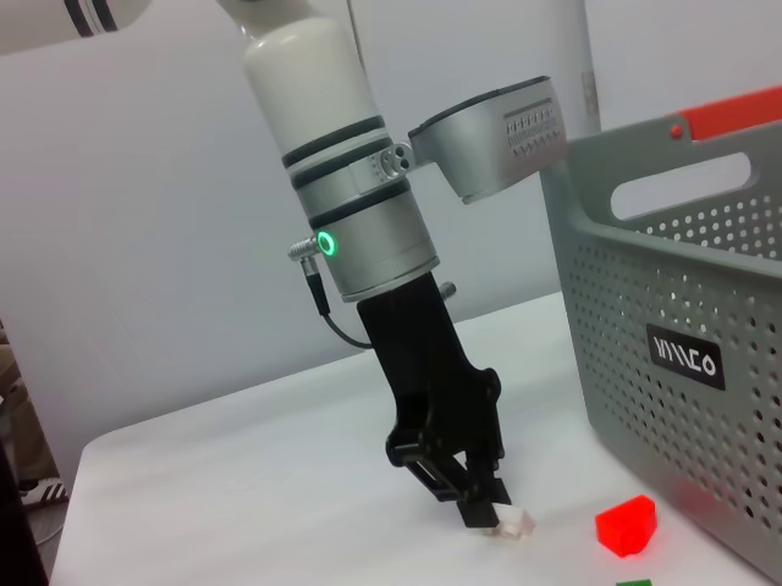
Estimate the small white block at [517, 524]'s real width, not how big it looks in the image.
2.0 cm
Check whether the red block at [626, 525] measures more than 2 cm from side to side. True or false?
true
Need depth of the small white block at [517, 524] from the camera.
42.1 cm
